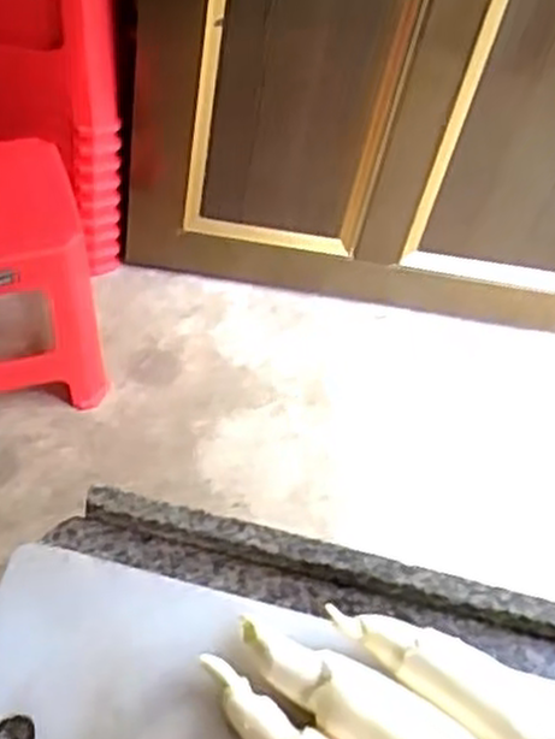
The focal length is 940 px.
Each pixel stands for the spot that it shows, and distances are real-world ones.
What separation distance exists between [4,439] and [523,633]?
105.9 cm

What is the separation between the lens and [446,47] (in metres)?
1.468

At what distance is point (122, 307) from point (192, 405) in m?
0.239

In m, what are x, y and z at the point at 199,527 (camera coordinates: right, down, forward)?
(-0.047, 0.091, 0.561)

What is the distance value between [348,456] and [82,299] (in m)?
0.529

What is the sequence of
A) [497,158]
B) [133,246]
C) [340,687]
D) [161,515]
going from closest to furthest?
1. [340,687]
2. [161,515]
3. [497,158]
4. [133,246]

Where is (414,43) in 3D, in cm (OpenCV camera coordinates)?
(21.3, -50.9, 144.7)

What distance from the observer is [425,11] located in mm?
1388

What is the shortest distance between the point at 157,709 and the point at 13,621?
0.089 meters

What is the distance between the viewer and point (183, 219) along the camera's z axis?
170.2 cm

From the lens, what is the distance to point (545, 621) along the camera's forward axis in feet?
1.856

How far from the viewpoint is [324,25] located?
142.2 centimetres

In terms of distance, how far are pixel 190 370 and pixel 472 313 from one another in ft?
1.794

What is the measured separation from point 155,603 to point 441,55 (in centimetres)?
117.1

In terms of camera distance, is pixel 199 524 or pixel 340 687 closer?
pixel 340 687

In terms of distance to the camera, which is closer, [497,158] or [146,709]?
[146,709]

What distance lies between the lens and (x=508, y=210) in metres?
1.648

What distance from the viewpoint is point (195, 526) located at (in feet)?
1.842

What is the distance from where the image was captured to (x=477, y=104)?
1.506m

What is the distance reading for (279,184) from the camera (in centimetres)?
166.0

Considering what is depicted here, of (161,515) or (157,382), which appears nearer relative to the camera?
(161,515)

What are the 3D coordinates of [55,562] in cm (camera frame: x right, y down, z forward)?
(-12.7, 10.9, 53.7)

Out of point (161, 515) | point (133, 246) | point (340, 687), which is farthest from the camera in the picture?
point (133, 246)
